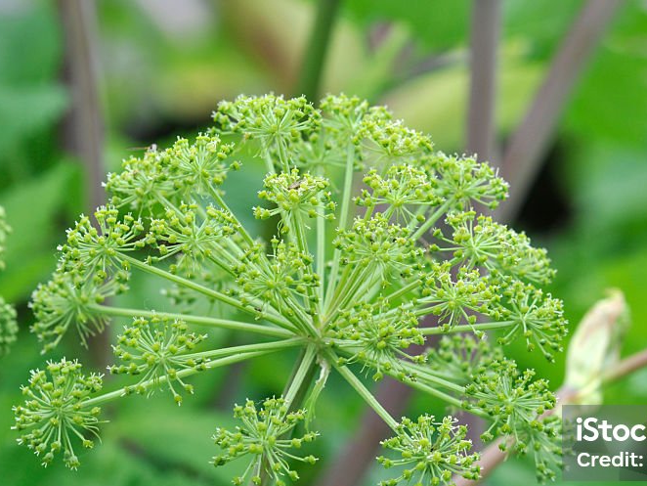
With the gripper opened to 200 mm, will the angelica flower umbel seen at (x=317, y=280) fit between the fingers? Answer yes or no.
yes

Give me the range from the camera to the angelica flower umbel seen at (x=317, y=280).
around 427 mm

